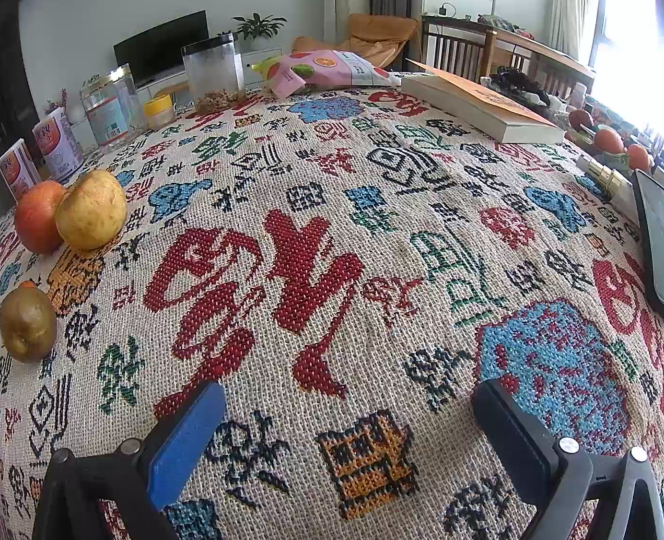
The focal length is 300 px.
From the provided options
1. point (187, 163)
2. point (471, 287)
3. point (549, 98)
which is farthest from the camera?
point (549, 98)

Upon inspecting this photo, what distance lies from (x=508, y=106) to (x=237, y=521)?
43.3 cm

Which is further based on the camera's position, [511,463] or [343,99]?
[343,99]

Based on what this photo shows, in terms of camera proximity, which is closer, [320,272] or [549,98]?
[320,272]

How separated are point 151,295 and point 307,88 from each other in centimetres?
35.9

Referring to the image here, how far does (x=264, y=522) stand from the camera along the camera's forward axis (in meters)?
0.075

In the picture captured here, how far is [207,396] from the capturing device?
0.092 meters

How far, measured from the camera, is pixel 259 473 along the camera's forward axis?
88mm

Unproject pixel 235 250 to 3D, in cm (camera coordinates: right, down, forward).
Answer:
(-5.6, -1.2, 16.5)

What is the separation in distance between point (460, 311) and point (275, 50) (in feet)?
9.327

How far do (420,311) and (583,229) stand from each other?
0.169 metres

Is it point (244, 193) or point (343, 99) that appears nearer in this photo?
point (244, 193)

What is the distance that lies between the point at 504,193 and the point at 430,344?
150 millimetres

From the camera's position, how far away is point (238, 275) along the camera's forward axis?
0.499 feet

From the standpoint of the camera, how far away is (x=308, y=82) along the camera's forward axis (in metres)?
0.354

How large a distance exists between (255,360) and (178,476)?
62mm

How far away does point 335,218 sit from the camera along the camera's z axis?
17.8cm

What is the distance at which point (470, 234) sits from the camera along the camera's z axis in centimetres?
16.2

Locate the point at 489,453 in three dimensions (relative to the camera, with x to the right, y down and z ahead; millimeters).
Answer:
(60, 69, 85)

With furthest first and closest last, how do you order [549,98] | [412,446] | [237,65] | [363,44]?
[363,44]
[549,98]
[237,65]
[412,446]

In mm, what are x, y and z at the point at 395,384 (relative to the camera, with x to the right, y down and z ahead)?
(25, 45, 109)

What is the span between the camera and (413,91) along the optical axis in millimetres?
361

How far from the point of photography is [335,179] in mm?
197
